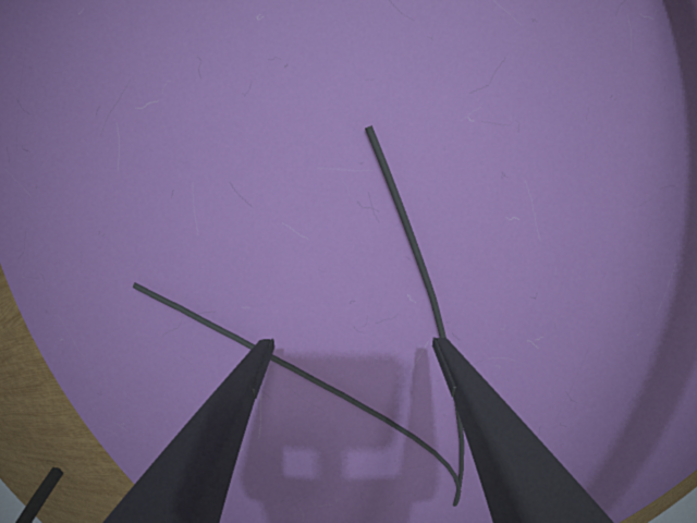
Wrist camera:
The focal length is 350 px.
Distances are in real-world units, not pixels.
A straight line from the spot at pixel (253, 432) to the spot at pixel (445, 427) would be 0.111 m long.
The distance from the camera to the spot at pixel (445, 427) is 0.178 m.
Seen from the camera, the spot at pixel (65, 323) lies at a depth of 0.156 m.
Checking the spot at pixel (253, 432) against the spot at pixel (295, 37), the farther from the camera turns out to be the spot at pixel (253, 432).
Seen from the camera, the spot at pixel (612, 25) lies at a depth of 0.109 m.
